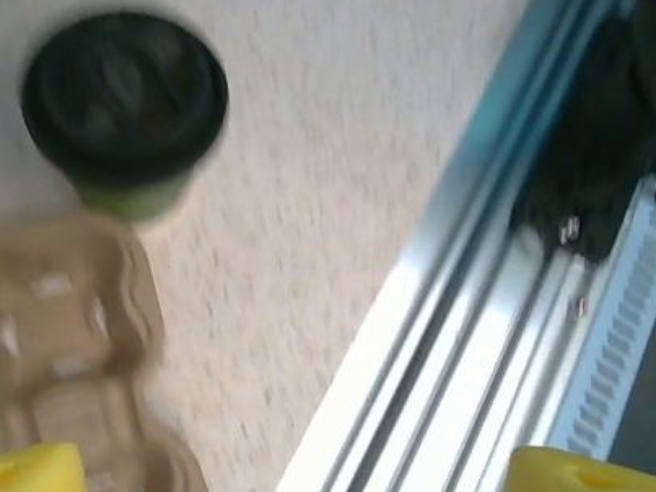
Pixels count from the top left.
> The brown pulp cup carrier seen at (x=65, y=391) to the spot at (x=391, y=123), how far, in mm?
Approximately 261 mm.
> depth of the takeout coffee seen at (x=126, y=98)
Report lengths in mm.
I'd estimate 260 mm.
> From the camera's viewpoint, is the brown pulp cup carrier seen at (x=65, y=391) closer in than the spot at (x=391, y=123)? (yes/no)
yes
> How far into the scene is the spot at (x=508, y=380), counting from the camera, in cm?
It's 39.9 cm away.
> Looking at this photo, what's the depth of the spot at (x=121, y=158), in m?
I'd say 0.251 m.
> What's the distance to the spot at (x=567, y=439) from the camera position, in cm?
It's 39.9 cm away.
